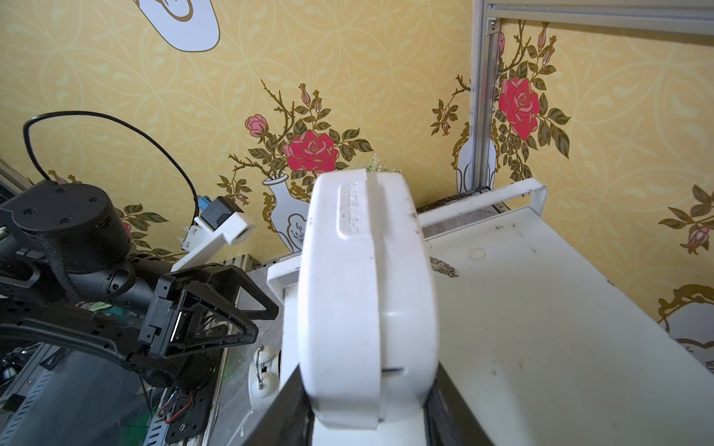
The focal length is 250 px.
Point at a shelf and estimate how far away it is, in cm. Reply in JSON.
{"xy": [540, 309], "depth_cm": 14.1}
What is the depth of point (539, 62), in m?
0.447
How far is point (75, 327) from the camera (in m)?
0.365
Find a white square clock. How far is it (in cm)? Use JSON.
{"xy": [367, 301], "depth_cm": 6.7}
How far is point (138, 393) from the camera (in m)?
0.524
